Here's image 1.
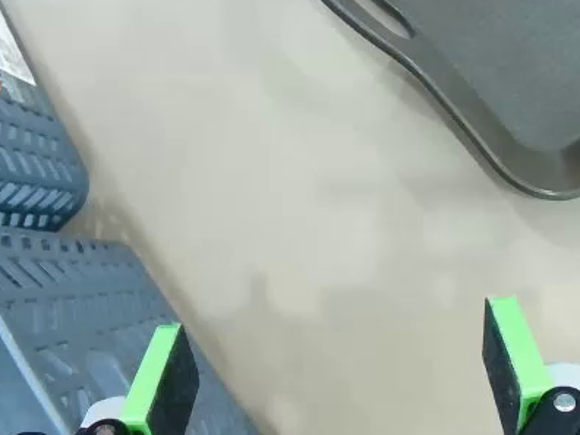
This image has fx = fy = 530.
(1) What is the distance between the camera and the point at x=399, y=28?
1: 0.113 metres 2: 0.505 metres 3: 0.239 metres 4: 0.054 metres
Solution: 3
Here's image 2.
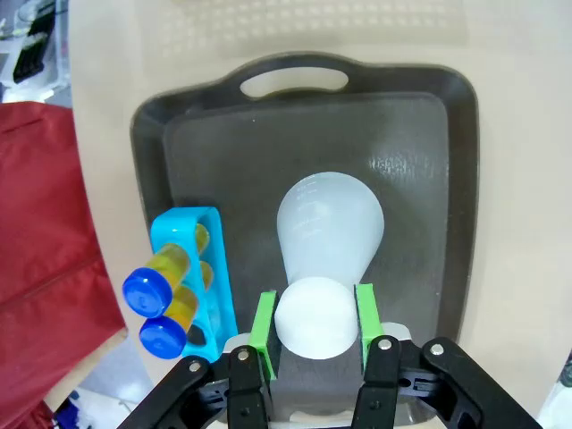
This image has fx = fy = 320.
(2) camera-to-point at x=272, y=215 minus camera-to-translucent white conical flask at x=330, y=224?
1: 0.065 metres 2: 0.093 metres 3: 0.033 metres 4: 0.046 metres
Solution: 2
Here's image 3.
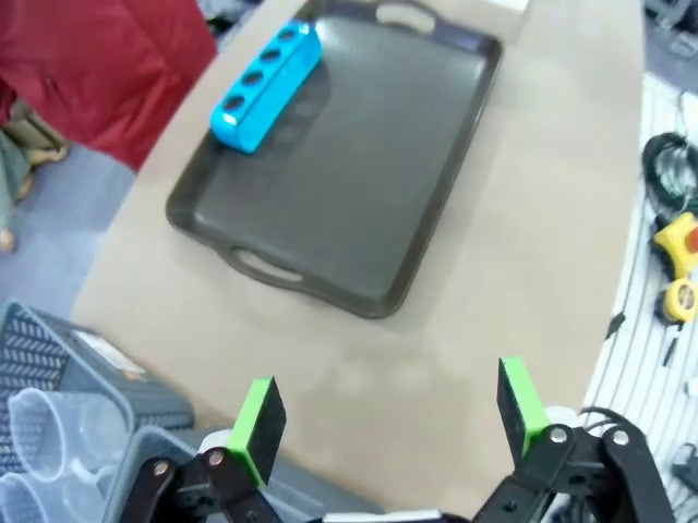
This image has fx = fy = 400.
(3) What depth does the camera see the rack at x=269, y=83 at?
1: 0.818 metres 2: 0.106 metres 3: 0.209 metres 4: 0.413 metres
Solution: 4
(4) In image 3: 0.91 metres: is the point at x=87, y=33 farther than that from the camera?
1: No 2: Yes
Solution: 1
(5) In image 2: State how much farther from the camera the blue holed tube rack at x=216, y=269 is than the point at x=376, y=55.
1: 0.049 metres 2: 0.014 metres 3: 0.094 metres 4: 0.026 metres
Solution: 1
